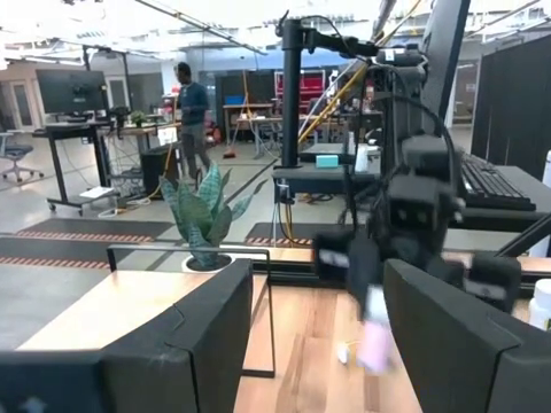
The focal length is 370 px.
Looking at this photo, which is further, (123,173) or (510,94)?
(123,173)

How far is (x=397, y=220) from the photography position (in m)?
0.347

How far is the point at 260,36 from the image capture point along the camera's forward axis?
4987mm

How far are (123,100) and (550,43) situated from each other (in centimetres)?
487.6

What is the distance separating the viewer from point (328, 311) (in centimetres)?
61.5

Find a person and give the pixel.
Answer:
(188, 115)

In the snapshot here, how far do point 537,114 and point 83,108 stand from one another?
13.796 feet

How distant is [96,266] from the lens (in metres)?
2.794

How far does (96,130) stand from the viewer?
3806mm

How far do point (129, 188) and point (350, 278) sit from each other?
170.92 inches

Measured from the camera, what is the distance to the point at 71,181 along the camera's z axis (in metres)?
4.502

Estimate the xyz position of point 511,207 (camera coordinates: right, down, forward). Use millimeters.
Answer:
(548, 1, 844)

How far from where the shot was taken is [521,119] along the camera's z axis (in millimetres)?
3404

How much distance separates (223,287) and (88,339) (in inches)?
22.19

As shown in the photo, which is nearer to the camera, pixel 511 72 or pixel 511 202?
pixel 511 202

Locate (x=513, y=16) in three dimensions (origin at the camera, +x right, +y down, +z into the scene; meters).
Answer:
(2.714, -2.165, 4.138)

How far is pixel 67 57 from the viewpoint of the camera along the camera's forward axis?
5.054 metres

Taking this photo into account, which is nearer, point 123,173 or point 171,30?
point 123,173
